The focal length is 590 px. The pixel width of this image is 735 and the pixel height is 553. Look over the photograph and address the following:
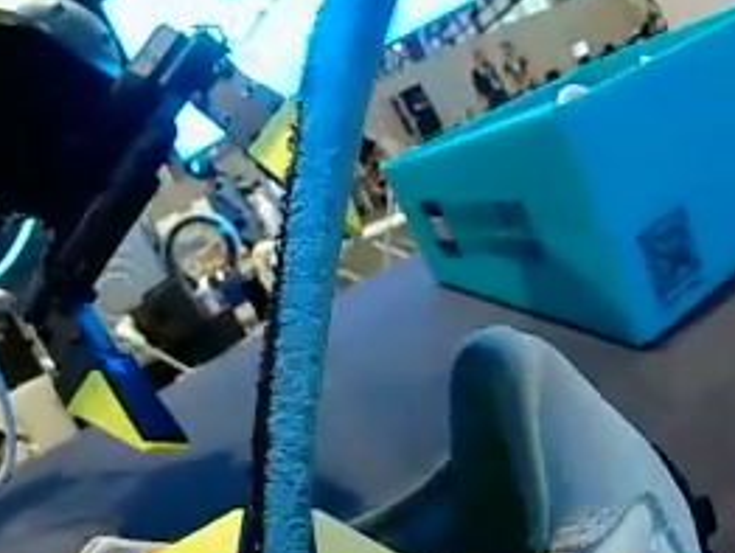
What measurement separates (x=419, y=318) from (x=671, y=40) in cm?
37.6

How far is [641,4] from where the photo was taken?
5.45 metres

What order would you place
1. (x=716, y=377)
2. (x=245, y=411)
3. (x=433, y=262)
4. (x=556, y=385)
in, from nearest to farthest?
(x=556, y=385) < (x=716, y=377) < (x=245, y=411) < (x=433, y=262)

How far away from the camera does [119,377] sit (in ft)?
0.61

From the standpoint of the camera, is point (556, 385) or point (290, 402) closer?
point (290, 402)

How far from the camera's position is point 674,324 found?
1.020 ft

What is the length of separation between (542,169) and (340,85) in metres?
0.28

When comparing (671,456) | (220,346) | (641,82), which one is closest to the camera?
(671,456)

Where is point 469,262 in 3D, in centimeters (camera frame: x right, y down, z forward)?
(9.1, -1.3, 51.7)

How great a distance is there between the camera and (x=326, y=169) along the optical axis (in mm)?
67

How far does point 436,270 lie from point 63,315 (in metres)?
0.46

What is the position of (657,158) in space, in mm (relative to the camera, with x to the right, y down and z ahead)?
(163, -65, 296)

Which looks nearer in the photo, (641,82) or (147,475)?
(641,82)

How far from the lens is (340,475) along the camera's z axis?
0.34m

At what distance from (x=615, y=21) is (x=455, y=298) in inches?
252.49

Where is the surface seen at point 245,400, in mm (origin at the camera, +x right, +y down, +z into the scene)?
(-123, 126, 585)

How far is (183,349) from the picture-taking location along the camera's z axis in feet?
8.66

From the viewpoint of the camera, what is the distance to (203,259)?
3259 millimetres

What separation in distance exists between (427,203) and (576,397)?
0.45 meters

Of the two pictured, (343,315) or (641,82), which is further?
(343,315)

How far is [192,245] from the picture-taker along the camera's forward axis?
3245 millimetres

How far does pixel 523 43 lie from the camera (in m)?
6.11

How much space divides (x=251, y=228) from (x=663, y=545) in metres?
3.37
